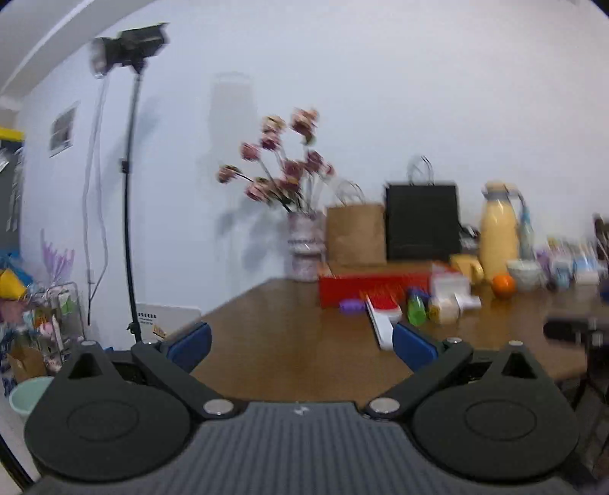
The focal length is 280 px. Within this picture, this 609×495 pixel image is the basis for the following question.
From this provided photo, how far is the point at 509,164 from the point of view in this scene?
87.6 cm

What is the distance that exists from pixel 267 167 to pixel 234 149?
176mm

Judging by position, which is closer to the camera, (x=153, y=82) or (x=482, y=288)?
(x=482, y=288)

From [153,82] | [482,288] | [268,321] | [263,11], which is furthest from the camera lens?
[153,82]

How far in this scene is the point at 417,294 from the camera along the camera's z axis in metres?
0.53

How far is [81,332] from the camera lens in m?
1.36

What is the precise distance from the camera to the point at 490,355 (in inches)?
3.13

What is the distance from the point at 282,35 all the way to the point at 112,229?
1278mm

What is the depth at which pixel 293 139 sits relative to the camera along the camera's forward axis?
3.422ft

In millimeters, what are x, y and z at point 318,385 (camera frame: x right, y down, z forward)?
(18, 147, 293)

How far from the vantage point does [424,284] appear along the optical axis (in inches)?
22.97

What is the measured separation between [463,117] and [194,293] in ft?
4.43

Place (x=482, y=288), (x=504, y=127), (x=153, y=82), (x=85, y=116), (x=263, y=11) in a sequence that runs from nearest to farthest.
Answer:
(x=482, y=288) → (x=504, y=127) → (x=263, y=11) → (x=153, y=82) → (x=85, y=116)

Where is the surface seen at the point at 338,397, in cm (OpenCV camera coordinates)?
(3.7, 14.9, 26.6)

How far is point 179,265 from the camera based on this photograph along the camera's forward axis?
118.6 centimetres

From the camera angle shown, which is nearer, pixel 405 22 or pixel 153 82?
pixel 405 22

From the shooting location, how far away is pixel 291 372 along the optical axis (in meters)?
0.33

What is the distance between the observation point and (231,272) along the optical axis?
1.14 meters

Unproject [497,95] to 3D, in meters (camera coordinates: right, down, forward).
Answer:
(0.828, -0.671, 0.851)

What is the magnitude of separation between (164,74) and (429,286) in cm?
151.9

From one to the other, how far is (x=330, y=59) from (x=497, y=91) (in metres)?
0.73

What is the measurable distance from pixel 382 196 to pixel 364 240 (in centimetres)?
18.8

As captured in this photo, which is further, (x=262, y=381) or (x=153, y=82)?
(x=153, y=82)
